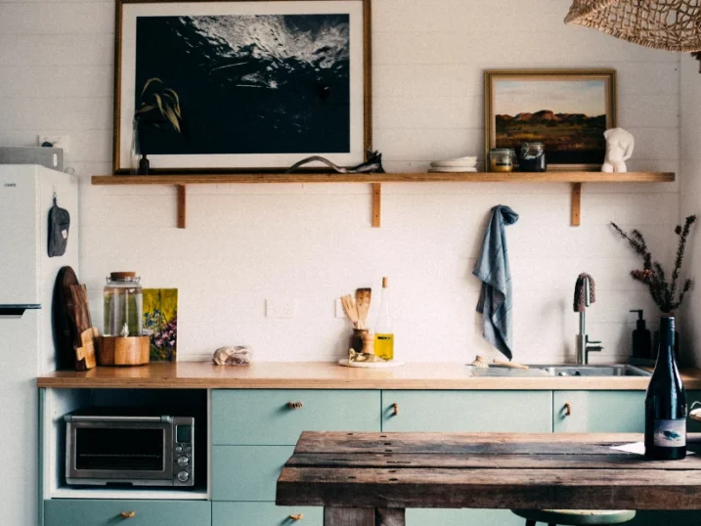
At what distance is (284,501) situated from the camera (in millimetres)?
1767

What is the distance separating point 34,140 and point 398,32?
1764 mm

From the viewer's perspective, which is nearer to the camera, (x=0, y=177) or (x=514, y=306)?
(x=0, y=177)

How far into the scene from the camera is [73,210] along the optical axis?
3728 millimetres

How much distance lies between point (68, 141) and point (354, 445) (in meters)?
2.38

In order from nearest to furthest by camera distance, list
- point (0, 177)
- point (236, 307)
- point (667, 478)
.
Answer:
point (667, 478) < point (0, 177) < point (236, 307)

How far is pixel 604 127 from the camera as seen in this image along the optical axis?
12.7 ft

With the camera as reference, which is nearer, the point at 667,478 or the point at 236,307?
the point at 667,478

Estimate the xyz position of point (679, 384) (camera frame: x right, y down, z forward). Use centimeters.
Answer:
(76, 28, 198)

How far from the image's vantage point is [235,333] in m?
3.84

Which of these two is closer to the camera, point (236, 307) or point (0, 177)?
point (0, 177)

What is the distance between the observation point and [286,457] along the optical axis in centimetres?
330

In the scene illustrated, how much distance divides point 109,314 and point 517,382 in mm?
1832

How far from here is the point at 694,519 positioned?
3304mm

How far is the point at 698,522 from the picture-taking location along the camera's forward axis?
3.32 metres

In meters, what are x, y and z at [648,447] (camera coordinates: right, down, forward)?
(0.70, 0.43, 2.01)

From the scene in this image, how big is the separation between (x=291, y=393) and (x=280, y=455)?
250 mm

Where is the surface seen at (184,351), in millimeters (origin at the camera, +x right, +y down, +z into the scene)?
(-772, 411, 3831)

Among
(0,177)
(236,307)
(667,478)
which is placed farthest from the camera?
(236,307)

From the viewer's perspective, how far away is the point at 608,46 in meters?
3.90

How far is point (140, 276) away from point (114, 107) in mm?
794

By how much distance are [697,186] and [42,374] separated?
2.89 meters

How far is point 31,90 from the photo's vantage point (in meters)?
3.81
